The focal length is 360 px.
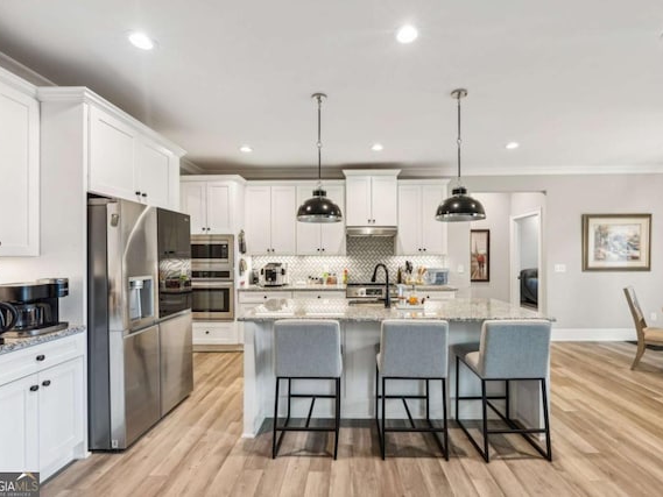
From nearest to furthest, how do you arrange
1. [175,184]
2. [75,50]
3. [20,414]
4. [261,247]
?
[20,414]
[75,50]
[175,184]
[261,247]

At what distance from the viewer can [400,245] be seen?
17.5ft

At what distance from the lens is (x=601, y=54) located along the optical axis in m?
2.34

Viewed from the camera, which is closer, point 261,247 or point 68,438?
point 68,438

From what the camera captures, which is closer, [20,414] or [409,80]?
[20,414]

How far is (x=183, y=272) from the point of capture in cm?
334

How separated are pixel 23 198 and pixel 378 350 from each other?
8.56ft

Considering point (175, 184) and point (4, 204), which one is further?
point (175, 184)

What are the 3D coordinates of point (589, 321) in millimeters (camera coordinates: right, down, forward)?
(3908, 1113, 5437)

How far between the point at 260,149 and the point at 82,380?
3124 millimetres

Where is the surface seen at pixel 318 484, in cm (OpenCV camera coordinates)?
(-7, 141, 216)

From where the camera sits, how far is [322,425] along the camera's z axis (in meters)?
2.89

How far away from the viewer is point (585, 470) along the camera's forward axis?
7.41 feet

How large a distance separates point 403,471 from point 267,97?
2.95 metres

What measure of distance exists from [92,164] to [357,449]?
105 inches

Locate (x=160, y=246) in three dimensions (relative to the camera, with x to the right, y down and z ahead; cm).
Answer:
(-138, -2, 295)

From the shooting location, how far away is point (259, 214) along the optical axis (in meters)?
5.44

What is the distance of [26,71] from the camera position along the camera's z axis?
8.52 feet

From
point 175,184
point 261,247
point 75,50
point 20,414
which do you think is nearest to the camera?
point 20,414

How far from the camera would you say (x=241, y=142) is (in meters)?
4.31

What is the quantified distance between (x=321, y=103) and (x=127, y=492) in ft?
10.0

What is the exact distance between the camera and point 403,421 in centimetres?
293

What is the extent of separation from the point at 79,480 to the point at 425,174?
5206 mm
